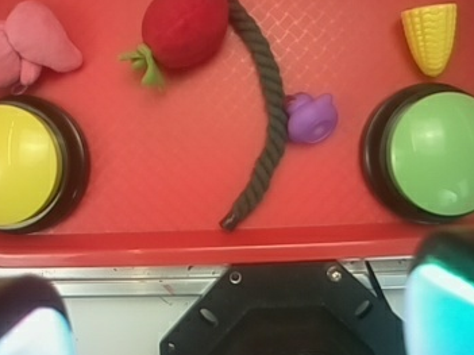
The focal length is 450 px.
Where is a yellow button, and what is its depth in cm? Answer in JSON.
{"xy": [3, 165], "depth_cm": 25.7}
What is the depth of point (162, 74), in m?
0.294
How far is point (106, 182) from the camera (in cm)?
29.0
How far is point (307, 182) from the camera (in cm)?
29.2
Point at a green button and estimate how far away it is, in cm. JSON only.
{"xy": [446, 150], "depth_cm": 26.0}
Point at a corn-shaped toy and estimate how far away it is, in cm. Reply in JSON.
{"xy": [430, 37], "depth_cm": 27.2}
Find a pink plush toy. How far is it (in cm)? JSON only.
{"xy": [8, 53], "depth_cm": 27.0}
